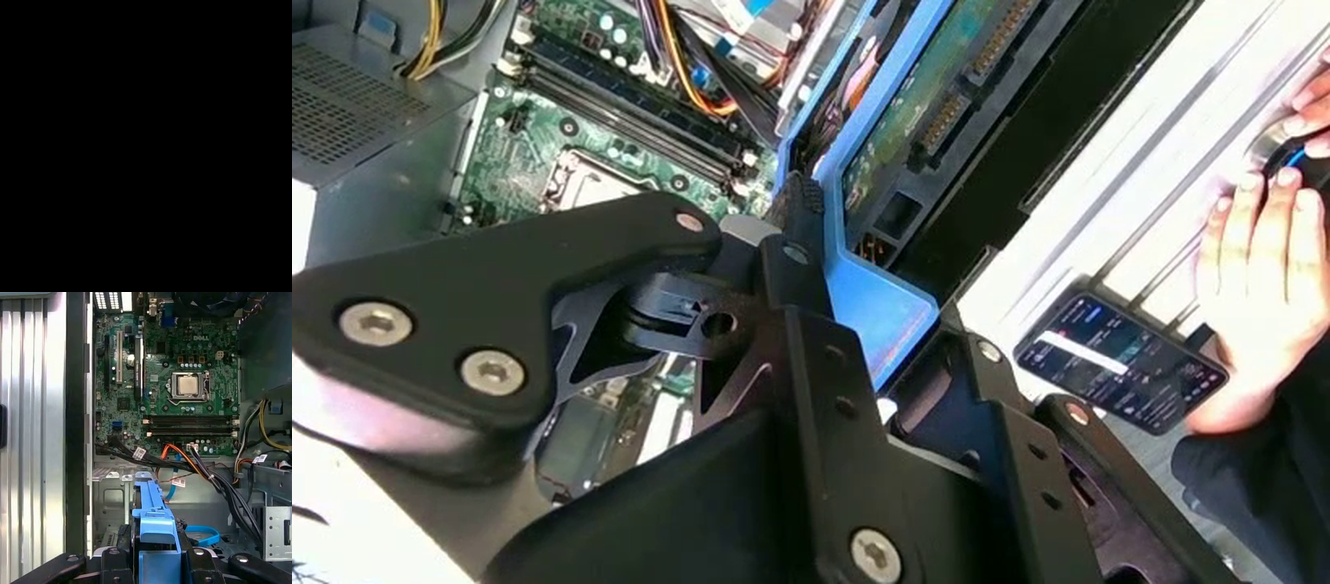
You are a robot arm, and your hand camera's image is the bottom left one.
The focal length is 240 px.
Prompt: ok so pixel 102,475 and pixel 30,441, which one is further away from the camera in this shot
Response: pixel 30,441

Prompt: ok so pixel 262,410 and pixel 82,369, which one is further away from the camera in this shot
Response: pixel 262,410

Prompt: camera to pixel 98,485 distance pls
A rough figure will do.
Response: 16 inches

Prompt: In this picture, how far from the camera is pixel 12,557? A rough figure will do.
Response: 16 inches

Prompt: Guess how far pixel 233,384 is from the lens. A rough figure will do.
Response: 16 inches

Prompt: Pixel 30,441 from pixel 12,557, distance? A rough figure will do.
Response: 8 inches

